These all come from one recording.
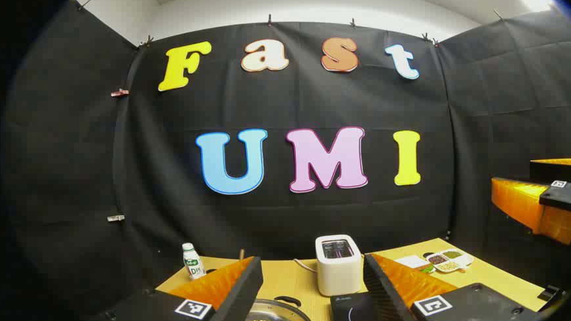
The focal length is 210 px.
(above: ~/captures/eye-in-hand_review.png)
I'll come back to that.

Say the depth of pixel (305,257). 0.919 metres, roughly.
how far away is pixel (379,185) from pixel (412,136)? They're about 0.337 metres apart.
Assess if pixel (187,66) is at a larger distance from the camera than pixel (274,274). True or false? True.
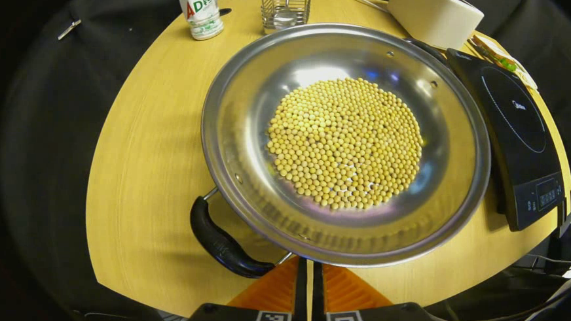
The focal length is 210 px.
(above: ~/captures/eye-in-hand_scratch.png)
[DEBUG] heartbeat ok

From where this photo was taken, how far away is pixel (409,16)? The depth is 0.291 metres.
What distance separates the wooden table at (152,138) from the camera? Maybe 0.248 metres.
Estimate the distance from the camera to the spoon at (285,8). I'd estimate 0.265 metres.
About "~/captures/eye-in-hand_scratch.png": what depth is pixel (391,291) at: 0.162 metres.
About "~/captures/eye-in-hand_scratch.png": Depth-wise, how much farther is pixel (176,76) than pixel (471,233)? It's 0.121 metres deeper.
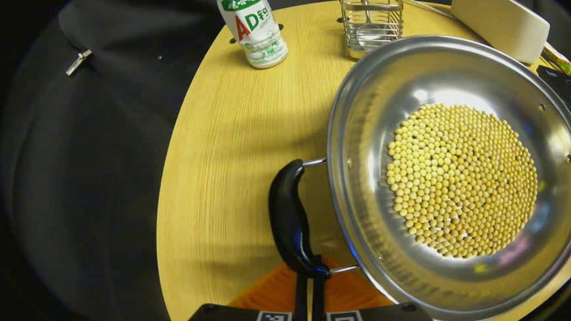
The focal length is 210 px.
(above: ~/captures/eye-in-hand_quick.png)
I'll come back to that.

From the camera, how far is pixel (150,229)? I'd say 0.508 metres.
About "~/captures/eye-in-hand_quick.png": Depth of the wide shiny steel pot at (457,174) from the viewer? About 0.142 metres from the camera.
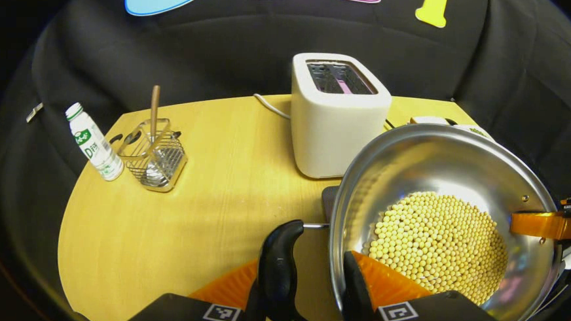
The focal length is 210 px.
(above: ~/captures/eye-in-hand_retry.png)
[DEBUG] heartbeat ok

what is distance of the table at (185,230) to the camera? Depth: 0.280 metres.
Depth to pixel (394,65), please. It's roughly 0.585 metres from the lens.
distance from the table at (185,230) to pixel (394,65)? Close to 0.784 metres.
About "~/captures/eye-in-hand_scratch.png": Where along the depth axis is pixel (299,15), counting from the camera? It's about 0.280 metres away.
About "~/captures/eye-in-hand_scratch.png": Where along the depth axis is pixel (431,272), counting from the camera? About 0.164 metres.
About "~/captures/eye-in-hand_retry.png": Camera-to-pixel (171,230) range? The depth is 0.279 metres.
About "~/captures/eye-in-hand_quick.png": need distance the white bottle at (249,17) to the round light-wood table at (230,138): Looks like 0.183 metres.
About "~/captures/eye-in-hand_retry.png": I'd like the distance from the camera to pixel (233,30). I'd estimate 0.473 metres.
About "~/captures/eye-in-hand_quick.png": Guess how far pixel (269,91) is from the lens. That's 0.270 metres.
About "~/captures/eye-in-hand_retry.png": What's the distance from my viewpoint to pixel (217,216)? I'd estimate 0.299 metres.
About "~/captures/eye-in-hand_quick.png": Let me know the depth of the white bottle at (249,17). About 0.208 metres.
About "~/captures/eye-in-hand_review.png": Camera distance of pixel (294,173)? It's 0.939 metres away.
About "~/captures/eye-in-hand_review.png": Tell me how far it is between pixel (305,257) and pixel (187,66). They're about 1.321 metres apart.
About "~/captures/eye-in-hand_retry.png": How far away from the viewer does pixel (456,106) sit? Maybe 0.518 metres.
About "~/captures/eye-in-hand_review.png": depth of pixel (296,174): I'd estimate 0.938 metres.
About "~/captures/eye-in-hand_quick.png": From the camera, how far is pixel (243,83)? Estimated at 0.295 metres.
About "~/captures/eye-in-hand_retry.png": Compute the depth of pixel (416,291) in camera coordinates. 0.069 metres, roughly.
